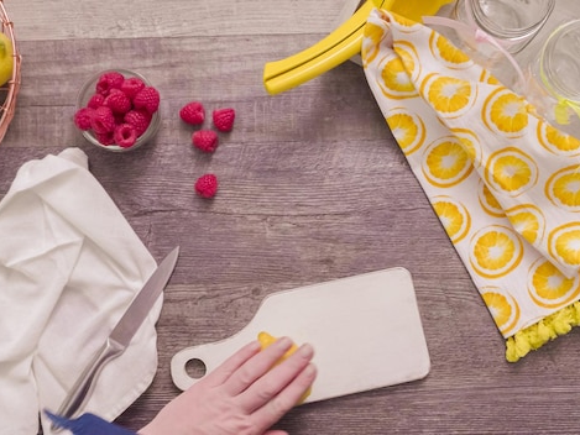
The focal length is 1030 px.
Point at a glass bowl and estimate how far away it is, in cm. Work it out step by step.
Position in the image: (93, 90)
Edges: (88, 79), (144, 143)
Apparent span = sqrt((144 - 88)^2 + (143 - 79)^2) = 85 px
Actual span ≈ 7.7 cm
Distance = focal length * actual span / apparent span = 1030 * 7.7 / 85 = 93.3 cm
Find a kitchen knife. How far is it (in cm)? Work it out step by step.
Position in the image: (120, 335)
Edges: (63, 415), (178, 247)
Apparent span = sqrt((178 - 63)^2 + (415 - 247)^2) = 204 px
Actual span ≈ 18.0 cm
Distance = focal length * actual span / apparent span = 1030 * 18.0 / 204 = 90.9 cm
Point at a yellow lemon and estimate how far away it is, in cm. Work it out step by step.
Position in the image: (268, 341)
Edges: (262, 331), (308, 396)
Apparent span = sqrt((308 - 262)^2 + (396 - 331)^2) = 80 px
Actual span ≈ 7.0 cm
Distance = focal length * actual span / apparent span = 1030 * 7.0 / 80 = 90.1 cm
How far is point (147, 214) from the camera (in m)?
0.95
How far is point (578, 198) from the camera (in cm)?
89.4
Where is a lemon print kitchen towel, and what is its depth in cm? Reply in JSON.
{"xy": [511, 185], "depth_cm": 90.5}
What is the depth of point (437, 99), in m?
0.91
